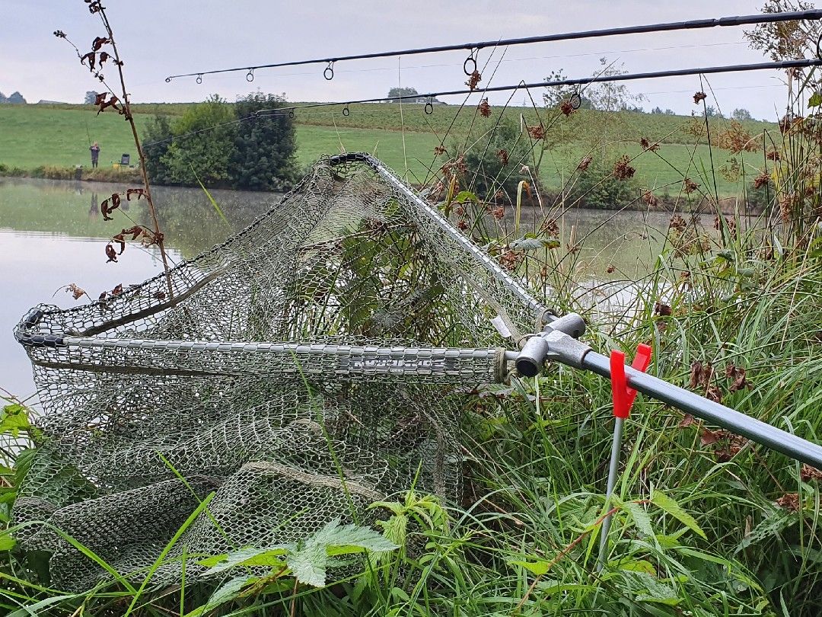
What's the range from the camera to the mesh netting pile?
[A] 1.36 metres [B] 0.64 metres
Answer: A
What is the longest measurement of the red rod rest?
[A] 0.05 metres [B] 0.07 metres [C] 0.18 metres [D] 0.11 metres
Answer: B
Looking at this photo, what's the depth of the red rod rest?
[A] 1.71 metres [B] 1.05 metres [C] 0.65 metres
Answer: B
